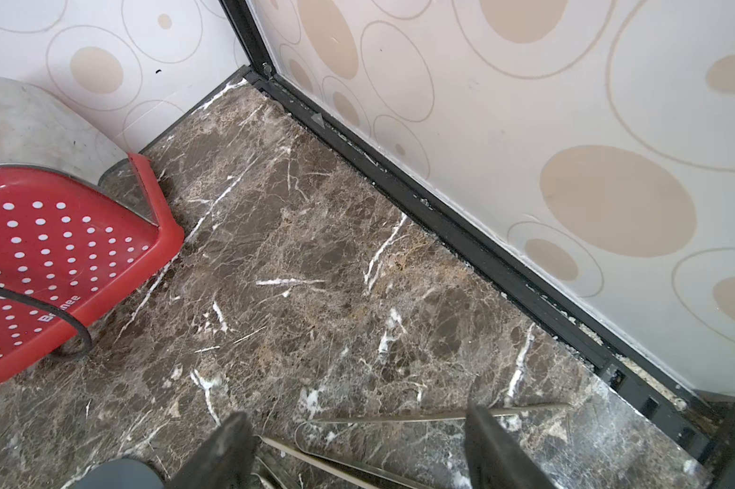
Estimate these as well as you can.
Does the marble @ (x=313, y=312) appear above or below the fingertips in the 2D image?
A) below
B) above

B)

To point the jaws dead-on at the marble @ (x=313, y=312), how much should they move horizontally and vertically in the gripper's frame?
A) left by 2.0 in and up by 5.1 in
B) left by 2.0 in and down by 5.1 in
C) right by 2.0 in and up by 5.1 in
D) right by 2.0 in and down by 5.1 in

B)

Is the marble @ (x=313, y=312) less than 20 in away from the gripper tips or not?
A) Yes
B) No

A)

